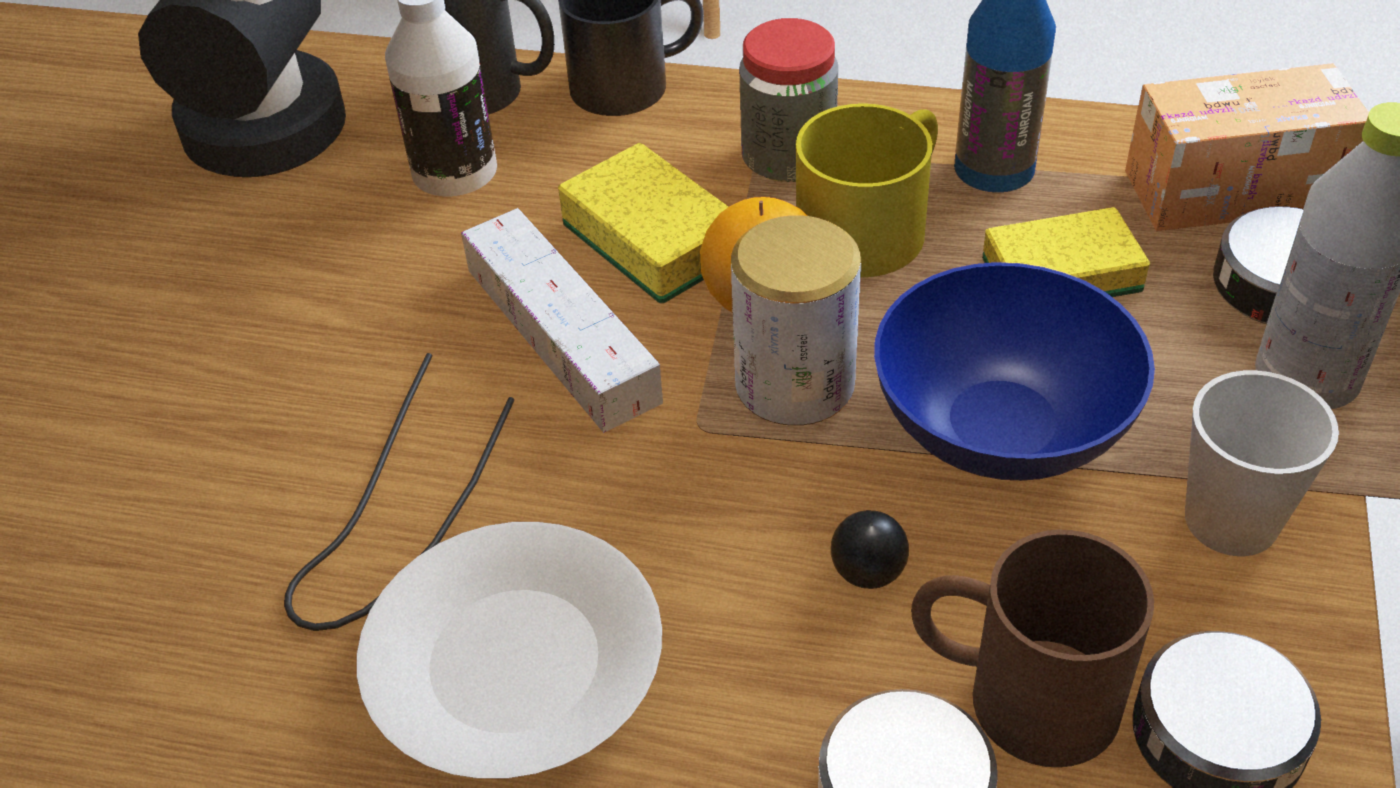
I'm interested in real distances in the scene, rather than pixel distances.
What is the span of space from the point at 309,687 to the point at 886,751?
0.31m

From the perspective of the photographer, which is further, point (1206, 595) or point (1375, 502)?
point (1375, 502)

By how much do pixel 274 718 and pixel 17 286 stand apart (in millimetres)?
424

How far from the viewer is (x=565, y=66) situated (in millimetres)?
1197

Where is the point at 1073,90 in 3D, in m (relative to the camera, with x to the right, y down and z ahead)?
(0.588, -0.478, 2.393)

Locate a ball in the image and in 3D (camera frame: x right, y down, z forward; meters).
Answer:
(869,549), at (0.090, 0.083, 0.810)

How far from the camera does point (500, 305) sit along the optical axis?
1.00 metres

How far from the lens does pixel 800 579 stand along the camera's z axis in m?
0.84

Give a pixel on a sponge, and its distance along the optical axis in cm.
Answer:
(1075, 249), 98.3 cm

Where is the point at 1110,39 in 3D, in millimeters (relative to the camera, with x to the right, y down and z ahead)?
(671, -579, 2485)

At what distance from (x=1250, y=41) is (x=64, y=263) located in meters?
2.00

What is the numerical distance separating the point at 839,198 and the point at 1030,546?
310 mm

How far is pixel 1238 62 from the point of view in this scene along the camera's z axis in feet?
7.96

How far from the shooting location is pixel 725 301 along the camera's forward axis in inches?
37.80

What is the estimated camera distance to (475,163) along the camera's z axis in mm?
1080

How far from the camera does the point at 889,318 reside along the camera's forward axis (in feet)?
2.96

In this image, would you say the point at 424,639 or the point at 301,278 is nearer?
the point at 424,639

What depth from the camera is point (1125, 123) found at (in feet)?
3.66

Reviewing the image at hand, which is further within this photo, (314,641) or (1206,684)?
(314,641)
